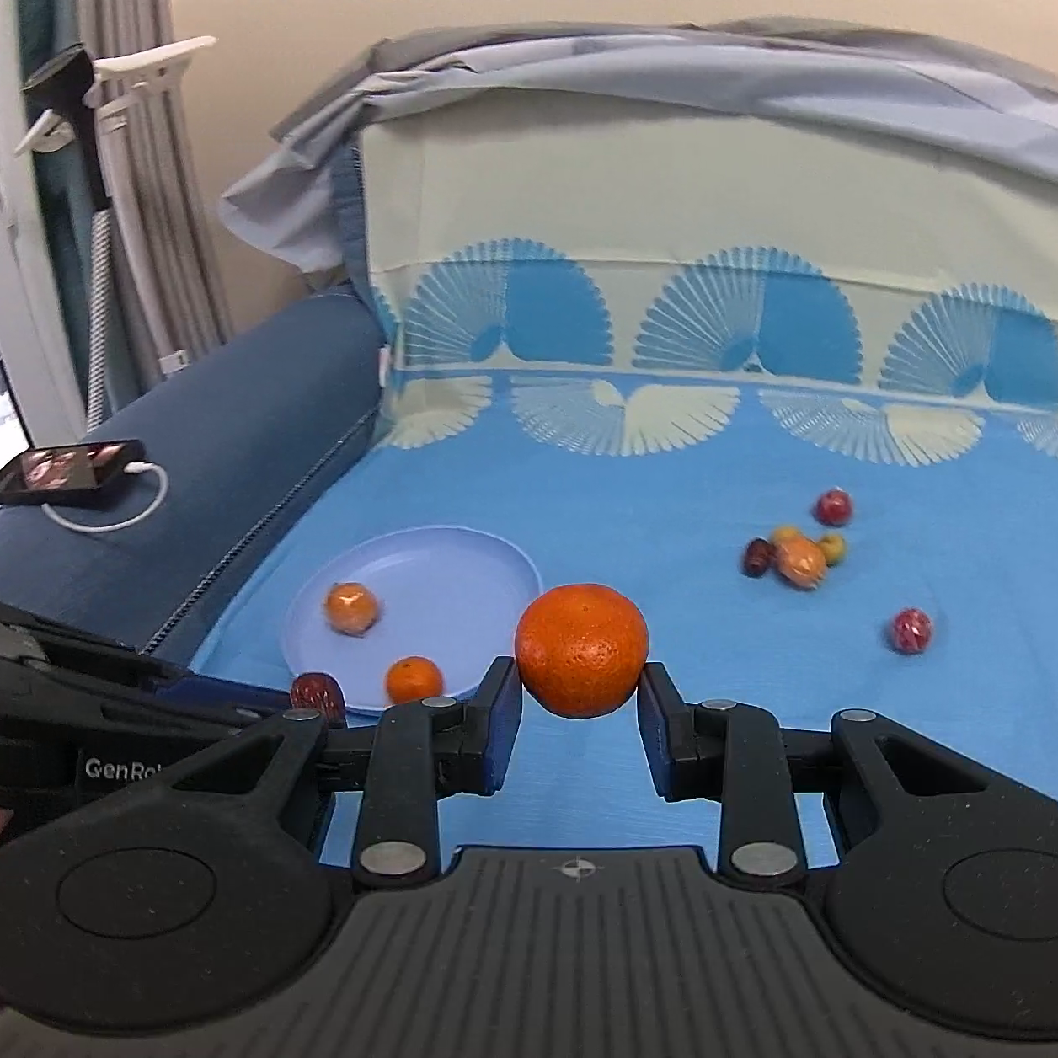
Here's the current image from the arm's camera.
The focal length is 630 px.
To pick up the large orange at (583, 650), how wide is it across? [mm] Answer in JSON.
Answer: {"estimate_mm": 31}
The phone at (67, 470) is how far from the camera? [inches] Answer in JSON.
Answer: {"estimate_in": 14.8}
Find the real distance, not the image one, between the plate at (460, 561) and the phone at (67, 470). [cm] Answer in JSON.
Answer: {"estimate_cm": 34.7}
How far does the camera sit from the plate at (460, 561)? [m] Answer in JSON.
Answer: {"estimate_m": 0.519}
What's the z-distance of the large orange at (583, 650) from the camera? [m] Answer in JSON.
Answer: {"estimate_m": 0.135}
